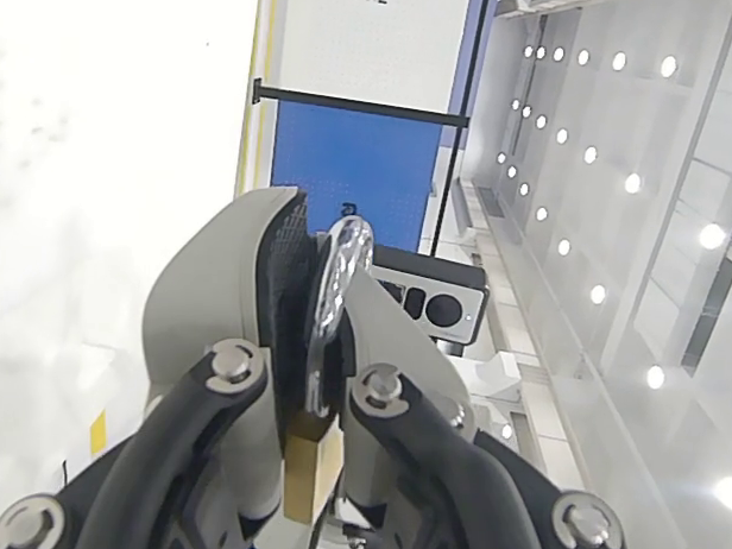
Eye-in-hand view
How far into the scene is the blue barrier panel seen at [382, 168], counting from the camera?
roughly 317.3 centimetres
